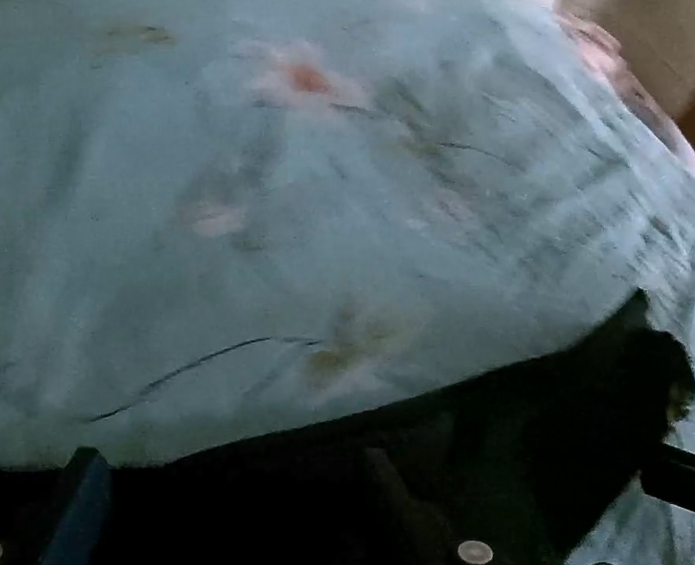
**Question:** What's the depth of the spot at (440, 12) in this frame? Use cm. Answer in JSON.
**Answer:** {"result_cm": 56.3}

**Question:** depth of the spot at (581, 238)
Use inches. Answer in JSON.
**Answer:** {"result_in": 16.9}

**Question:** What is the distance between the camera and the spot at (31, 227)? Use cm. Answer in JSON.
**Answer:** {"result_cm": 23.5}

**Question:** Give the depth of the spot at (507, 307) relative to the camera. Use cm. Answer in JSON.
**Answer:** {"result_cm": 34.5}

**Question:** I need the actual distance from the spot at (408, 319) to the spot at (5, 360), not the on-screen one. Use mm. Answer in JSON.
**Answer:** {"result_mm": 234}

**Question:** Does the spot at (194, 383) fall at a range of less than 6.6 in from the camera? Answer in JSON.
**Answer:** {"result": false}

